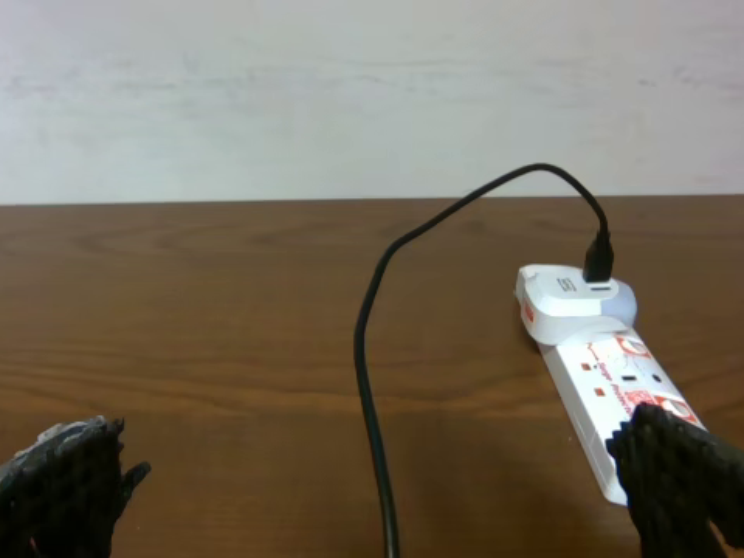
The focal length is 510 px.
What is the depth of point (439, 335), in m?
0.383
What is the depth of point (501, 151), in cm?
58.8
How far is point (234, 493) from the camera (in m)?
0.274
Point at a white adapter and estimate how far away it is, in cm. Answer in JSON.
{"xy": [577, 312], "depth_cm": 32.8}
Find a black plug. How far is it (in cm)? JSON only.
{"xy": [599, 264], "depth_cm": 33.4}
